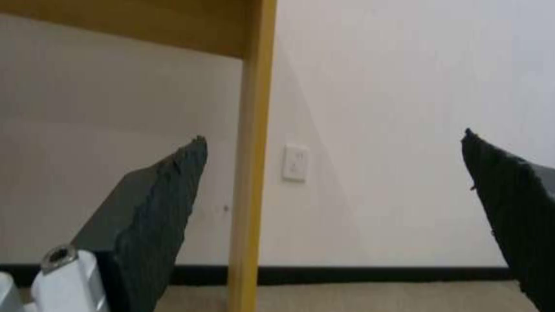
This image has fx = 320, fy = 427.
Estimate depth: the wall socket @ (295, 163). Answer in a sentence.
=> The wall socket @ (295, 163) is at a depth of 111 cm.
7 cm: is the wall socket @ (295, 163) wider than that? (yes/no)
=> Yes
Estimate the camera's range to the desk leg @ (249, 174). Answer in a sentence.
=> The depth of the desk leg @ (249, 174) is 62 cm.
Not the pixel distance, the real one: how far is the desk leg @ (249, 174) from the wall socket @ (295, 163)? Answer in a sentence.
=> The desk leg @ (249, 174) and the wall socket @ (295, 163) are 49 cm apart.
